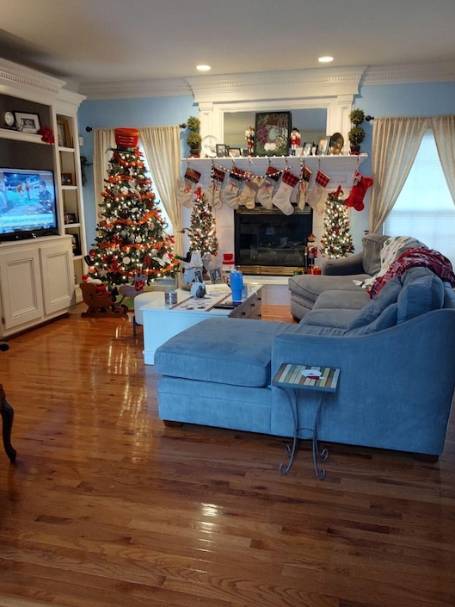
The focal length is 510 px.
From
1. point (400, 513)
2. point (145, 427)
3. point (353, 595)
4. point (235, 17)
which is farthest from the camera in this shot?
point (235, 17)

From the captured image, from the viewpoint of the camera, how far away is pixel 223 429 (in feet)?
10.1

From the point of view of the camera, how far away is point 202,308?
159 inches

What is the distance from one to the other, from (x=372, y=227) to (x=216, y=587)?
5.12 m

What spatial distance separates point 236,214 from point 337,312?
3121 mm

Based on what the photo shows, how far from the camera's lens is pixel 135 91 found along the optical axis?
671 cm

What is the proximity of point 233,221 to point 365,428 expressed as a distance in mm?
4455

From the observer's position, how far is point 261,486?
97.3 inches

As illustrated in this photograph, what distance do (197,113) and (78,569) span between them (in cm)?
580

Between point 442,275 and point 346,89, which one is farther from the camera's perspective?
point 346,89

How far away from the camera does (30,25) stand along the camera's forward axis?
4325 mm

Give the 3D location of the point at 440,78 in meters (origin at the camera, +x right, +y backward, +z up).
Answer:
(2.45, -5.79, 2.58)

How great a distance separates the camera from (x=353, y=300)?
4395 millimetres

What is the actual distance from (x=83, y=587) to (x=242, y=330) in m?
1.80

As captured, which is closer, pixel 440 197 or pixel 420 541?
pixel 420 541

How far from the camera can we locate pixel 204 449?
9.31 ft

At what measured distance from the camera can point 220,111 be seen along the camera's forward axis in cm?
650

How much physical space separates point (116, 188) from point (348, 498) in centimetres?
441

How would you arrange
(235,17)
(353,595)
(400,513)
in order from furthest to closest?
(235,17), (400,513), (353,595)

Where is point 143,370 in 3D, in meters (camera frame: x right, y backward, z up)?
(-0.69, -4.14, -0.55)

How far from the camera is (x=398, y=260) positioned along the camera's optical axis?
3.86 meters

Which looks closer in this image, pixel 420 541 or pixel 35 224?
pixel 420 541

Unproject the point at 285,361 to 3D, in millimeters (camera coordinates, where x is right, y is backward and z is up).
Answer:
(315, -2705, -310)
